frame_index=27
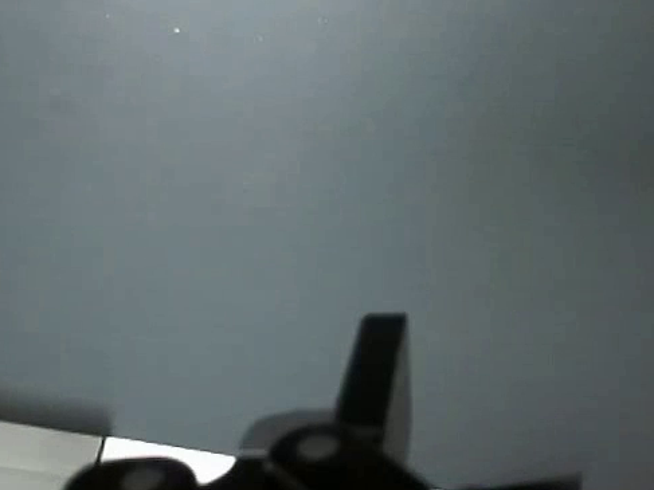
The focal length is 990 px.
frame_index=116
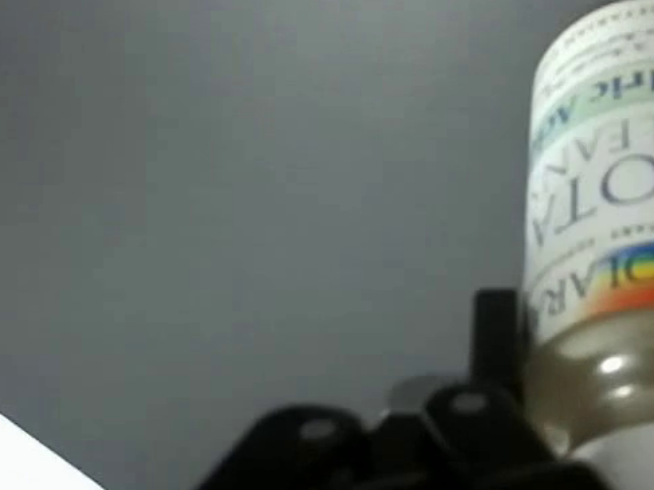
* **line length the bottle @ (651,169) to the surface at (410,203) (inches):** 7
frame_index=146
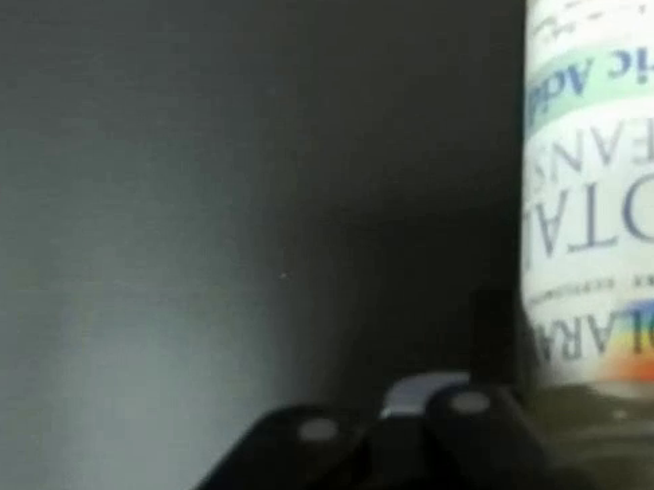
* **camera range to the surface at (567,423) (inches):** 5
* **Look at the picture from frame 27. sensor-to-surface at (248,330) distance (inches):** 28
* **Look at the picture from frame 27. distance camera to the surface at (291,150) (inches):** 24
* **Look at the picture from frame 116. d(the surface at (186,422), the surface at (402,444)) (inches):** 12
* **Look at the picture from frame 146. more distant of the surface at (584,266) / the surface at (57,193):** surface at (57,193)
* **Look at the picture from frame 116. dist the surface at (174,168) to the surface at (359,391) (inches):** 4
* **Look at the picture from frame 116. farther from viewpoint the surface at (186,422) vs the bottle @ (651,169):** surface at (186,422)
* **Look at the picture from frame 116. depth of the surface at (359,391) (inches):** 15
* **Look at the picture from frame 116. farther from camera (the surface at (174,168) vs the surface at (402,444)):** surface at (174,168)
